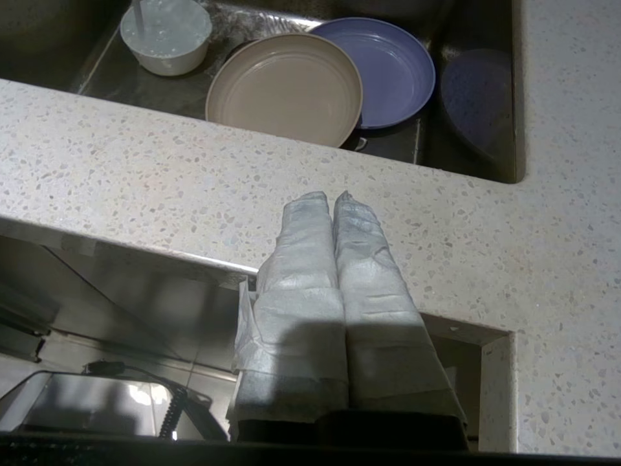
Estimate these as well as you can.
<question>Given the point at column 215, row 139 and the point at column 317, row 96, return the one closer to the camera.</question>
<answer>point at column 215, row 139</answer>
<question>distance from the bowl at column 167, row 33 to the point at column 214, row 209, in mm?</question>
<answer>412</answer>
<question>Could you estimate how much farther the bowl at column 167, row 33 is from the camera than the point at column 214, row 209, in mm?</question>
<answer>298</answer>
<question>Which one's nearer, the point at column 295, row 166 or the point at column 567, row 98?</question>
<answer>point at column 295, row 166</answer>
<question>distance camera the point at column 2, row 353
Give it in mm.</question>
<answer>807</answer>
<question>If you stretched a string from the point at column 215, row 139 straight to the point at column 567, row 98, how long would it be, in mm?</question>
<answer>251</answer>
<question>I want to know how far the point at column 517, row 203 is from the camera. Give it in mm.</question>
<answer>266</answer>
